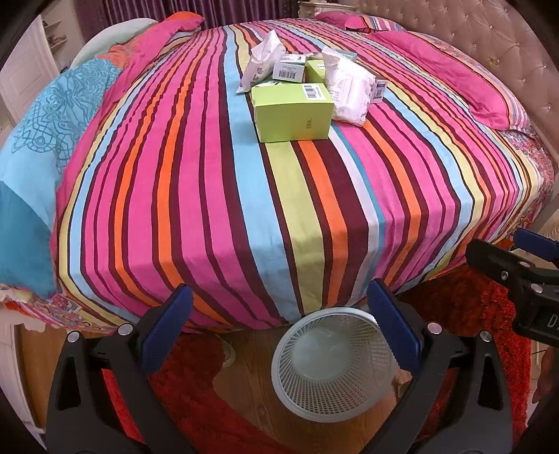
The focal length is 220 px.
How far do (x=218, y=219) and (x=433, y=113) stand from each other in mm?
418

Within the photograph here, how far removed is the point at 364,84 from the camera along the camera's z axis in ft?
0.72

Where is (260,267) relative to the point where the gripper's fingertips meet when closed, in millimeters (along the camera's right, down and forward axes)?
(-19, 5, 84)

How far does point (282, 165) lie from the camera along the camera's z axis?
8.88 inches

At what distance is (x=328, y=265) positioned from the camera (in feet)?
0.75

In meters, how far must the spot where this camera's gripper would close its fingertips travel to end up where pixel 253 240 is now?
0.08

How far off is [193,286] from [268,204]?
0.403ft

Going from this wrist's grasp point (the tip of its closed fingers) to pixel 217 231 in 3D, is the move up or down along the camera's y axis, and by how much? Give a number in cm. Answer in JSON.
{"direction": "up", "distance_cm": 3.2}

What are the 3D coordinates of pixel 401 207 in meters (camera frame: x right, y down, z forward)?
(0.132, -0.023, 0.205)

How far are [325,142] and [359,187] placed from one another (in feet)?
0.24

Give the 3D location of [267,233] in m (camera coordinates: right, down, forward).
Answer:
(-0.011, 0.005, 0.202)

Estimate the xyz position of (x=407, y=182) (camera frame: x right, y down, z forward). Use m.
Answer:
(0.149, -0.053, 0.214)

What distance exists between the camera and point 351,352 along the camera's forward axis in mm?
525

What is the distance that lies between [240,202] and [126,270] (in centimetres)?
15.5

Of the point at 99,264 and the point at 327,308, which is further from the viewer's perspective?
the point at 327,308

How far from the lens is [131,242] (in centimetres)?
20.2

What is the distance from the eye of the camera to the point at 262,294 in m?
0.26

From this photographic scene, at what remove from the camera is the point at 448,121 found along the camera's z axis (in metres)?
0.28

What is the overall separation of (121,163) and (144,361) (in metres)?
0.32

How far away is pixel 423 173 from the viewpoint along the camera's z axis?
219 mm

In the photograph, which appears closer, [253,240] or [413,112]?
[253,240]

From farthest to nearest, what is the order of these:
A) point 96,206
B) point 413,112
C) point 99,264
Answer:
point 413,112
point 96,206
point 99,264

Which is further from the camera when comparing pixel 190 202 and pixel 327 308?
pixel 327 308

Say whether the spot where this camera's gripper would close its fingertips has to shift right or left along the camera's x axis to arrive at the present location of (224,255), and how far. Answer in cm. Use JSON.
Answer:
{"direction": "left", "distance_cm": 5.3}

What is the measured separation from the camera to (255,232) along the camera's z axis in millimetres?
202

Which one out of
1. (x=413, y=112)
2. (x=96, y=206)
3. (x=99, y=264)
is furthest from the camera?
(x=413, y=112)

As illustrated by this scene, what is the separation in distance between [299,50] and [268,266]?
1.890ft
